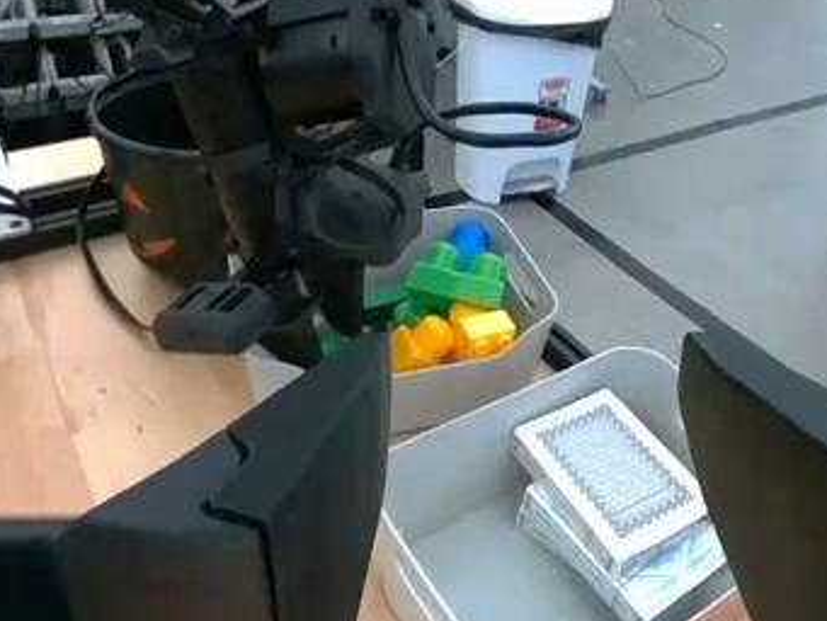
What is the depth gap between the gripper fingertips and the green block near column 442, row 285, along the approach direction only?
~14.8 inches.
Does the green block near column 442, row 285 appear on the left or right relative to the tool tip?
Left.
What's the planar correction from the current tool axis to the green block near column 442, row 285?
Left 0.9 inches and down 6.3 inches.
